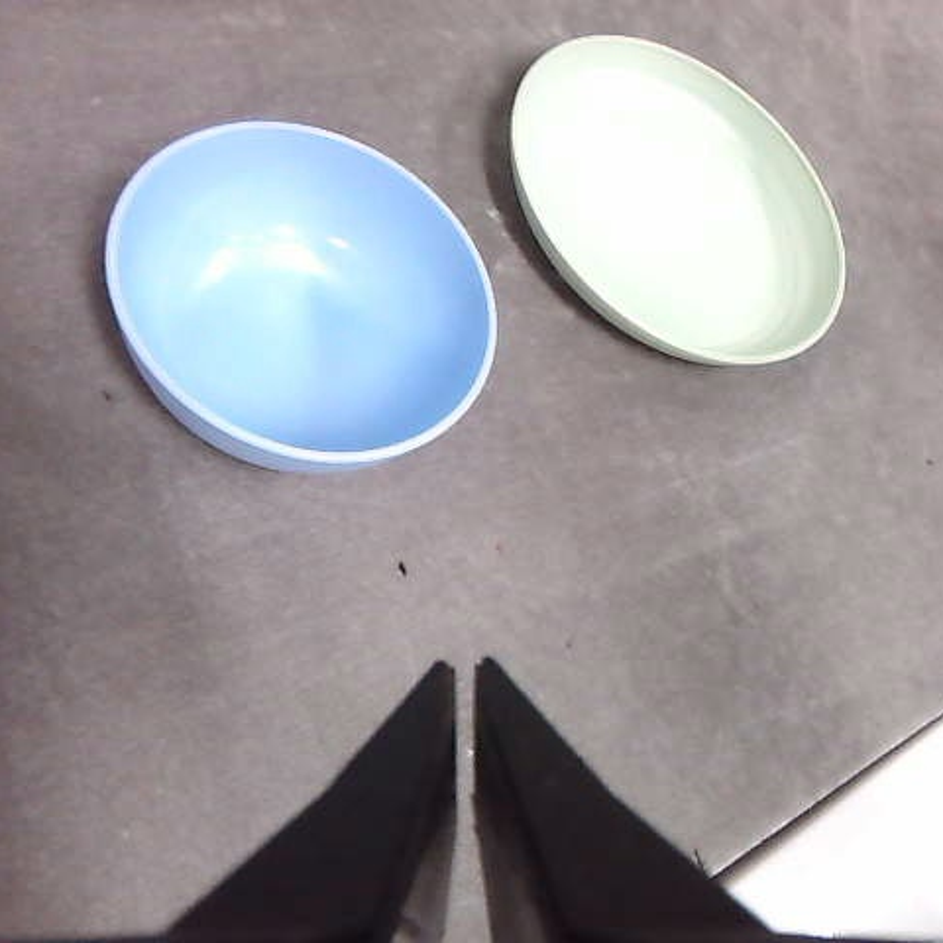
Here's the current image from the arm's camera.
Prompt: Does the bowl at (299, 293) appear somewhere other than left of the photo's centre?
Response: No.

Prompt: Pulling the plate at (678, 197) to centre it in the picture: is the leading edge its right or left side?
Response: Left.

